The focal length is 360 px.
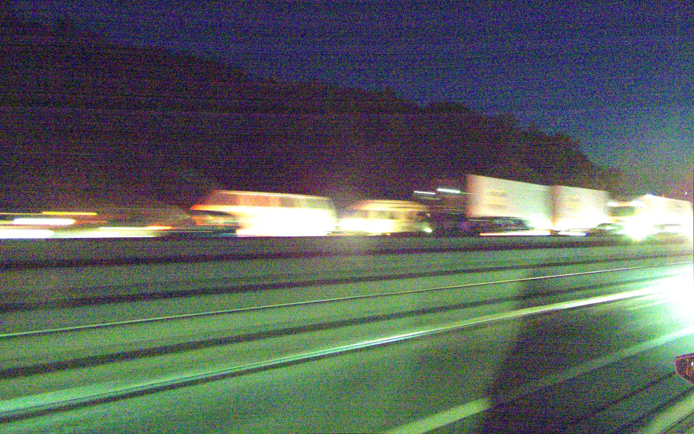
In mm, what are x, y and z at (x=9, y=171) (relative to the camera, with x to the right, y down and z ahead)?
(-53925, -7225, 56368)

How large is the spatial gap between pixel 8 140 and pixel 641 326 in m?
86.4

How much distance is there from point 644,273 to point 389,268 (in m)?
4.68

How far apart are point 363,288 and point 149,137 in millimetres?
73284

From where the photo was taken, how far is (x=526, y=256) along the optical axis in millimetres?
3791

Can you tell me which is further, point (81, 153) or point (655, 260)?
point (81, 153)

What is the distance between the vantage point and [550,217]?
84.4 ft

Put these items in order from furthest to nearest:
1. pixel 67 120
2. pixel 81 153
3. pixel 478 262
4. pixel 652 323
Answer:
pixel 67 120 > pixel 81 153 > pixel 652 323 > pixel 478 262

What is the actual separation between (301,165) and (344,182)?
1156 cm

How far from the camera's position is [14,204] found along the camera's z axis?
51.7 m

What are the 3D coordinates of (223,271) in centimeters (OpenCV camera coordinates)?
(-78, 30, 220)

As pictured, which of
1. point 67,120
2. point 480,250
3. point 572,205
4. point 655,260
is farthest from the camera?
point 67,120

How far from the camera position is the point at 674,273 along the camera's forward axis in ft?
19.8

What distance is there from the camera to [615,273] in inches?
192

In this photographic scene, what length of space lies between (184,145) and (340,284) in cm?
6943

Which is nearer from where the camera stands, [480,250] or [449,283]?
[449,283]

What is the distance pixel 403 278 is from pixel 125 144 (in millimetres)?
79178

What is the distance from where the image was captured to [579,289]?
4428 mm

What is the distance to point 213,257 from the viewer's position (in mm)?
2380

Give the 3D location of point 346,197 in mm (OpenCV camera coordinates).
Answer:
(-598, -4031, 67430)

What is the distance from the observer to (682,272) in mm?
6244

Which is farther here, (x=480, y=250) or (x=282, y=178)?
(x=282, y=178)

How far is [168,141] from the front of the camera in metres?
63.6
